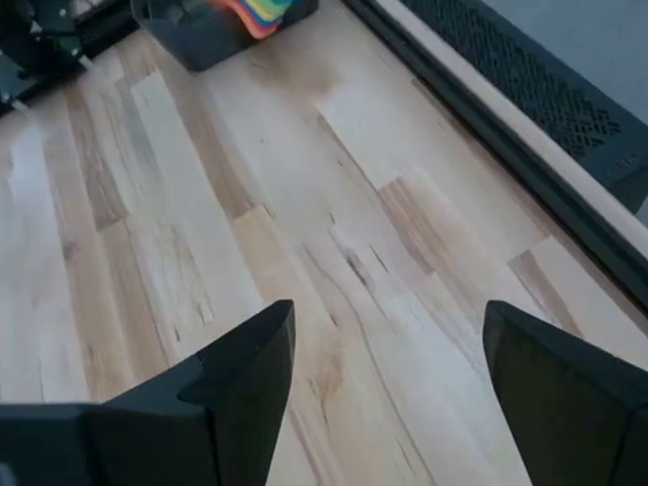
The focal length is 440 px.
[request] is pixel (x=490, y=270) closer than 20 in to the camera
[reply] Yes
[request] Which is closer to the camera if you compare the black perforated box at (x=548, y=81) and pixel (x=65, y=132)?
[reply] Pixel (x=65, y=132), I think.
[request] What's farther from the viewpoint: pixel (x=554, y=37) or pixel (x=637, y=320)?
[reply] Pixel (x=554, y=37) lies farther out.
